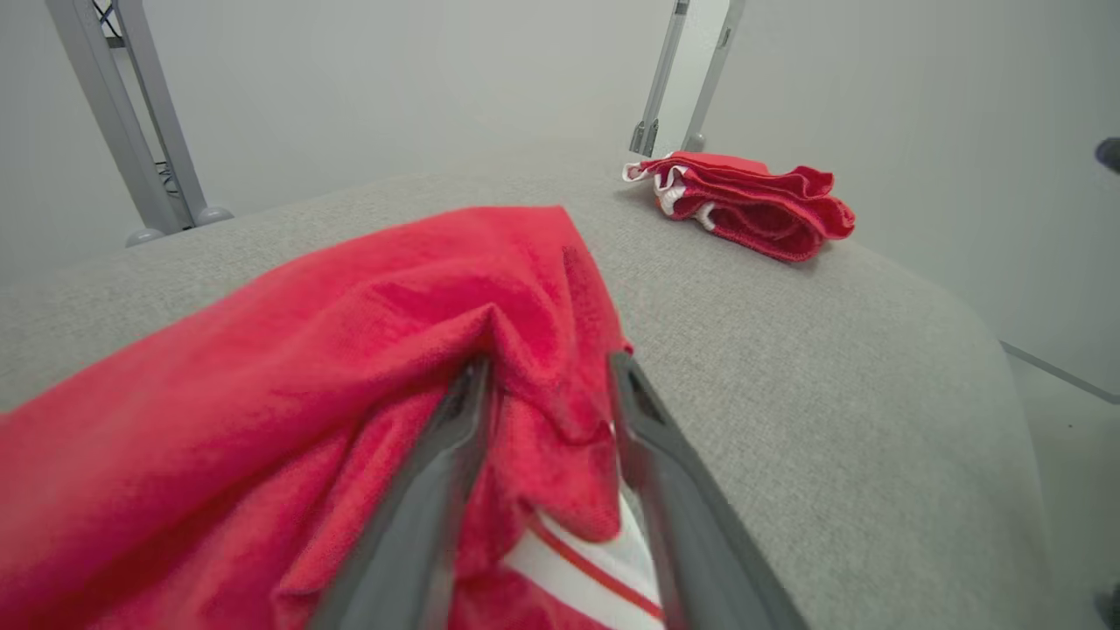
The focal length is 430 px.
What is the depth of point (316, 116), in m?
0.523
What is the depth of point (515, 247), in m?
0.109
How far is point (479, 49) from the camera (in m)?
0.640
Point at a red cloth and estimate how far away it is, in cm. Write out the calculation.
Position in the image: (775, 213)
Edges: (658, 195), (854, 221)
Apparent span = √((854 - 658)² + (221 - 195)²) = 198 px
Physical span ≈ 14.1 cm
Distance = focal length · physical span / apparent span = 430 · 14.1 / 198 = 30.6 cm
